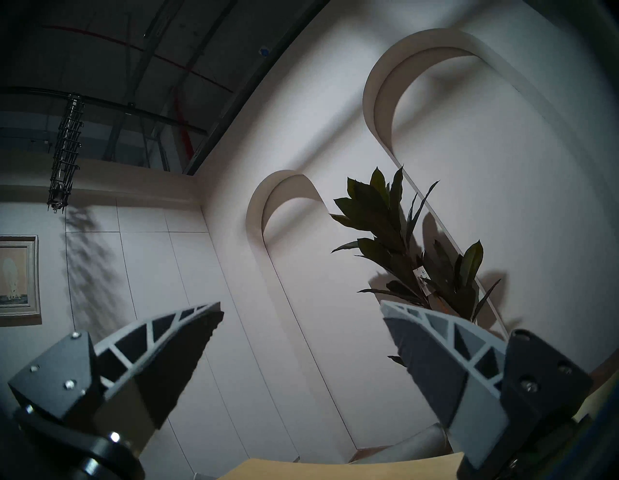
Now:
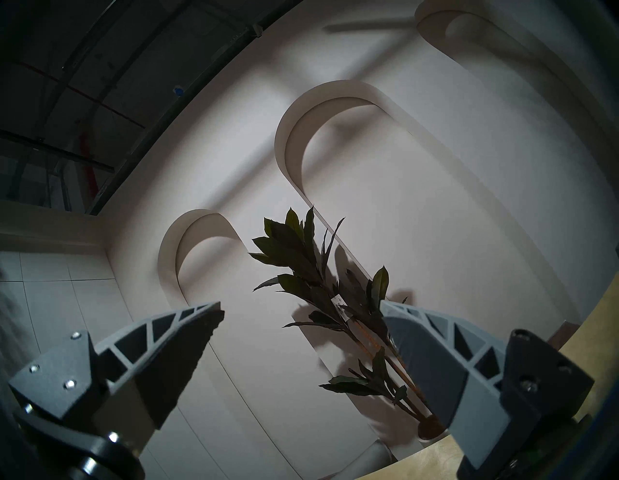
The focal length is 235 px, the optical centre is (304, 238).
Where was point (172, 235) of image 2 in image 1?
[259, 194]
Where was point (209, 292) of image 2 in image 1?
[292, 250]
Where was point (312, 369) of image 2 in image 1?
[383, 338]
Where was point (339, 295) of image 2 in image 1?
[422, 267]
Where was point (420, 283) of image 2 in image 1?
[516, 266]
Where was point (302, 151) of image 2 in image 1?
[393, 106]
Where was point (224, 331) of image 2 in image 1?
[302, 285]
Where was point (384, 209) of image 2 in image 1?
[485, 174]
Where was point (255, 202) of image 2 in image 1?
[339, 163]
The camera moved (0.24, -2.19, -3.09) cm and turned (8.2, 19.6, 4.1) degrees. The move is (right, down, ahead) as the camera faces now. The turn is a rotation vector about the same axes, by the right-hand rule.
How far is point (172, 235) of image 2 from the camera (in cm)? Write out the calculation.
Same point in image 1: (259, 194)
Lens distortion: small
With the camera's turn undone = (259, 194) rotated by (-8.2, -19.6, -4.1) degrees = (165, 232)
Parallax in x = 165 - 172 = -7 px, too small to triangulate
Estimated depth ≈ 182.5 cm
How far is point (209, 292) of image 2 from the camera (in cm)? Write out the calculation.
Same point in image 1: (292, 250)
Lens distortion: small
With the camera's turn undone = (292, 250) rotated by (-8.2, -19.6, -4.1) degrees = (208, 291)
Parallax in x = 208 - 209 = -1 px, too small to triangulate
Estimated depth ≈ 180.4 cm
